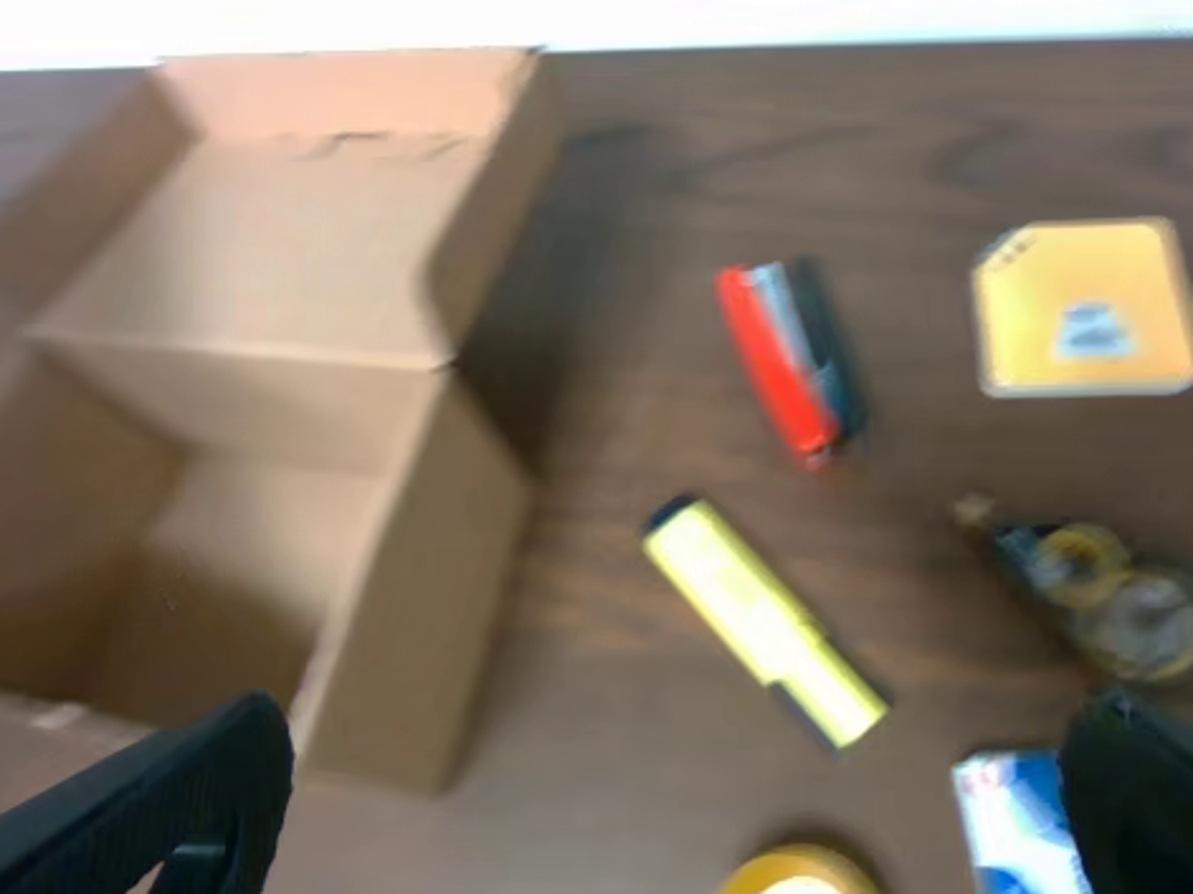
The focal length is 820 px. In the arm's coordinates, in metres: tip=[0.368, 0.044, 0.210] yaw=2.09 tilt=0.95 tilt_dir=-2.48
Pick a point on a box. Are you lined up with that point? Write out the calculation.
Box: pixel (211, 528)
Going straight down, the gripper lands at: (778, 851)
Offset right in the image ≈ -0.259 m
Offset up in the image ≈ 0.139 m
Image right, in the arm's axes = (cos(yaw), sin(yaw)) = (cos(2.09), sin(2.09)) = (-0.496, 0.868)
Image up, in the arm's axes = (-sin(yaw), cos(yaw)) = (-0.868, -0.496)
Move = offset right × image right + offset up × image up = -0.259 × (-0.496, 0.868) + 0.139 × (-0.868, -0.496) = (0.008, -0.294) m
New position = tip + move = (0.368, 0.044) + (0.008, -0.294) = (0.376, -0.250) m
Length of the move = √(0.008² + (-0.294)²) = 0.294 m
Lined up (within 0.02 m)? 0.294 ≥ 0.02, so no
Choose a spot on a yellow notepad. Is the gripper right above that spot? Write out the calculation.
Yellow notepad: pixel (1085, 300)
Going straight down, the gripper lands at: (778, 851)
Offset right in the image ≈ 0.141 m
Offset up in the image ≈ 0.211 m
Image right, in the arm's axes = (cos(yaw), sin(yaw)) = (cos(2.09), sin(2.09)) = (-0.496, 0.868)
Image up, in the arm's axes = (-sin(yaw), cos(yaw)) = (-0.868, -0.496)
Move = offset right × image right + offset up × image up = 0.141 × (-0.496, 0.868) + 0.211 × (-0.868, -0.496) = (-0.253, 0.018) m
New position = tip + move = (0.368, 0.044) + (-0.253, 0.018) = (0.115, 0.062) m
Length of the move = √((-0.253)² + 0.018²) = 0.254 m
Lined up (within 0.02 m)? 0.254 ≥ 0.02, so no
